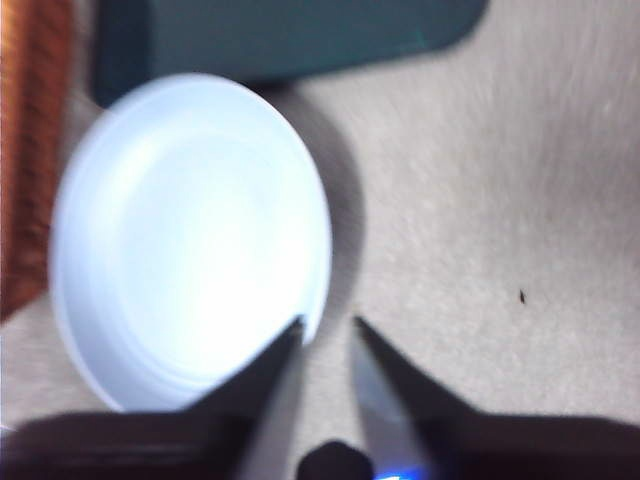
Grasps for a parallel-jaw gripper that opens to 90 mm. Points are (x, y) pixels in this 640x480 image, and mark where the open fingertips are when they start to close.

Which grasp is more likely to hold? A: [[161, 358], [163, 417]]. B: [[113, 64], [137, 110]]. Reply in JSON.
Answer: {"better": "A", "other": "misses"}

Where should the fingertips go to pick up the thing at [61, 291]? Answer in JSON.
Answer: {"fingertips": [[116, 107], [139, 180]]}

